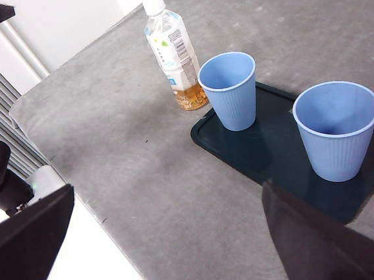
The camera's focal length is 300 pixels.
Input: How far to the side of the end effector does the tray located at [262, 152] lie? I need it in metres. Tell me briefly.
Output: About 0.139 m right.
